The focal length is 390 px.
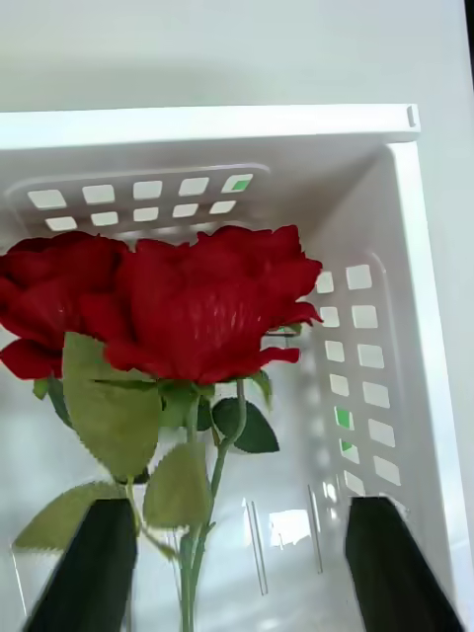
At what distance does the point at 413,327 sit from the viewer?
0.682 ft

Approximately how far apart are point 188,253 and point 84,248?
57mm

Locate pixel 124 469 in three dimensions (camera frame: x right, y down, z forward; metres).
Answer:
(-0.054, 0.077, 0.196)

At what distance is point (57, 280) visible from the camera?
0.184 meters

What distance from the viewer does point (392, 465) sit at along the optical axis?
0.247 metres

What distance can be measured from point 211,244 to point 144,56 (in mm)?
184

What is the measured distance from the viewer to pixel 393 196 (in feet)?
0.666

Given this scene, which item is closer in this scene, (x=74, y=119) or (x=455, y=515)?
(x=74, y=119)

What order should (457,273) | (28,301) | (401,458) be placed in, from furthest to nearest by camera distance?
1. (457,273)
2. (401,458)
3. (28,301)

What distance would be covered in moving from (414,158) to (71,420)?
21.7 centimetres

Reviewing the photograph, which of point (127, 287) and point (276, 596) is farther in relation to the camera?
point (276, 596)

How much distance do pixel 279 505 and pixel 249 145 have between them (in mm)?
253

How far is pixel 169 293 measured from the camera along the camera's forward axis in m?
0.164

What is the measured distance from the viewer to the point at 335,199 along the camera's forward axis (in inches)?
9.55

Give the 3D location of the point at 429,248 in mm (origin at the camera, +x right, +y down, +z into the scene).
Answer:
(103, -36, 201)

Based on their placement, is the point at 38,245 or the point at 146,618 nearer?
the point at 38,245

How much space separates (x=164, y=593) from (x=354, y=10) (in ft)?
1.553

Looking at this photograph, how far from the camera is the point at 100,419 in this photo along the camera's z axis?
0.190 meters

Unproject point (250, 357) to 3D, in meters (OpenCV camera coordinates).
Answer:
(0.008, 0.018, 0.172)

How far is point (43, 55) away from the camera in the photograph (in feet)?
0.838

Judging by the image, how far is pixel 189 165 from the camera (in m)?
0.180

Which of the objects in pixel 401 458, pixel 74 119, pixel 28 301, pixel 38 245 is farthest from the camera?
pixel 401 458

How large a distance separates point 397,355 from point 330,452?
0.114m
